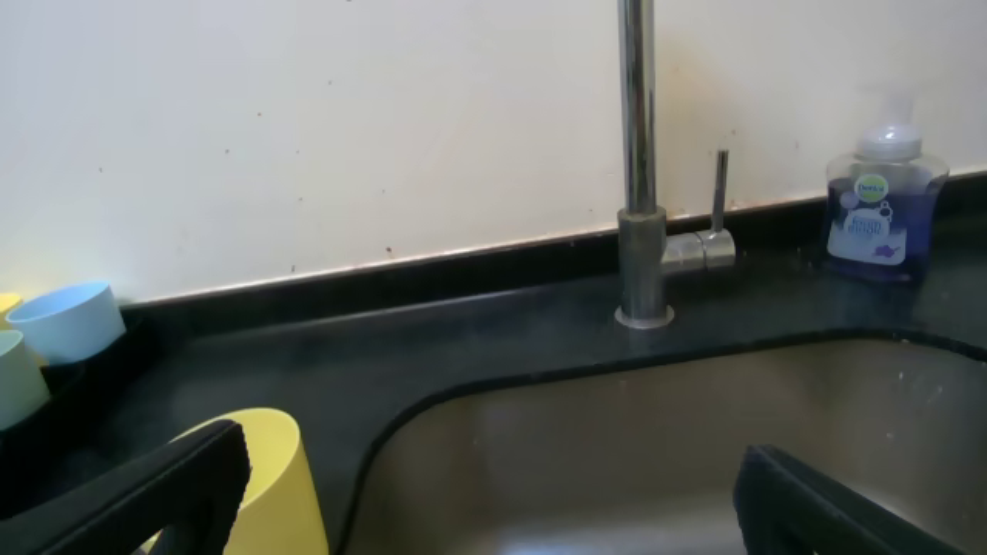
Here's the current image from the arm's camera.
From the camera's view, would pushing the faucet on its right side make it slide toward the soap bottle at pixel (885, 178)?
no
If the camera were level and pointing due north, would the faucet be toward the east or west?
east
